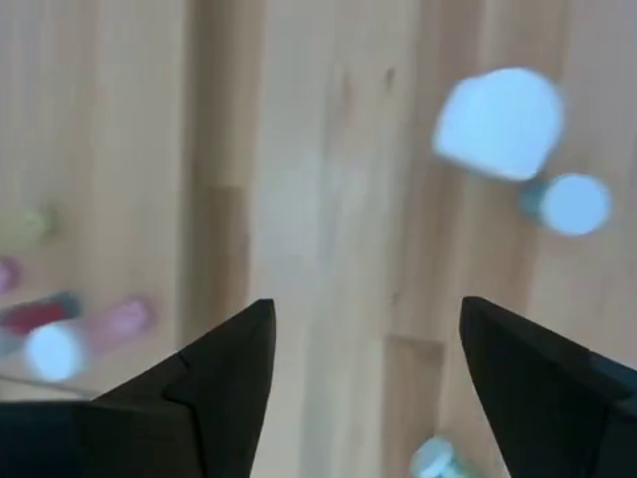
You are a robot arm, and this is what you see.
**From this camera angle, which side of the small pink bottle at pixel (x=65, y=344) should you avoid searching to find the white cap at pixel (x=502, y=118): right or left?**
left

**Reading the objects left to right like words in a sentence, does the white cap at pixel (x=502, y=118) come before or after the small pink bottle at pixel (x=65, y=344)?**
after

